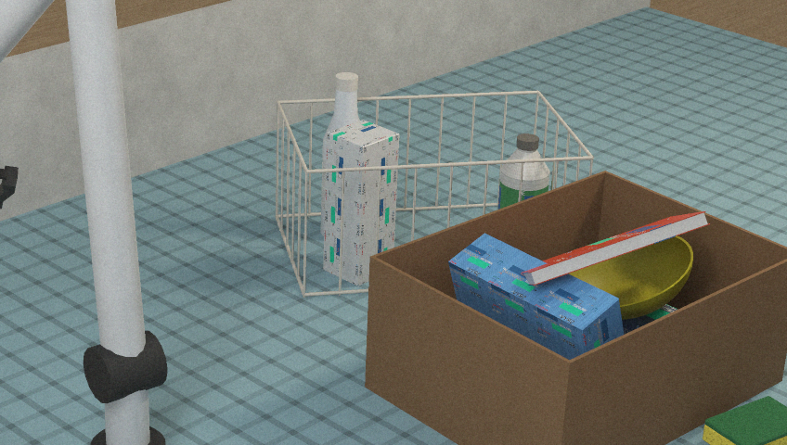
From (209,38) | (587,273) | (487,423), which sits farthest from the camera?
(209,38)

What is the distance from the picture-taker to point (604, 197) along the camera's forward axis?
2.052m

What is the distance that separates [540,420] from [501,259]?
0.785ft

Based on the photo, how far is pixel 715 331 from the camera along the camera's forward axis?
1.772 metres

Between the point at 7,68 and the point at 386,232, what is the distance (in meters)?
0.556

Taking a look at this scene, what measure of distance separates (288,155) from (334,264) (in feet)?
0.518

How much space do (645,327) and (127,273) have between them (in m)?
0.535

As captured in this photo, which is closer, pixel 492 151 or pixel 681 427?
pixel 681 427

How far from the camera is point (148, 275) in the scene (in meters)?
2.100

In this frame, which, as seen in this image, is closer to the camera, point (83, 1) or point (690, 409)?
point (83, 1)

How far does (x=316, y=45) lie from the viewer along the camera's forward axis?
2579 millimetres

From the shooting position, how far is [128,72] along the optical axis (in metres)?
2.311

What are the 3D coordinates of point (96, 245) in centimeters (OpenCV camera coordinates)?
(-29.2, 2.2, 158.1)

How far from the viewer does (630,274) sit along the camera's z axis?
194.4 centimetres

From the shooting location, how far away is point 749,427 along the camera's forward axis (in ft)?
5.814

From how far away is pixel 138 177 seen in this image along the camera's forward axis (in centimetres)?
238.3

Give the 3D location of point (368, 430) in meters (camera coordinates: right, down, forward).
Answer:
(-0.027, 0.231, 1.786)
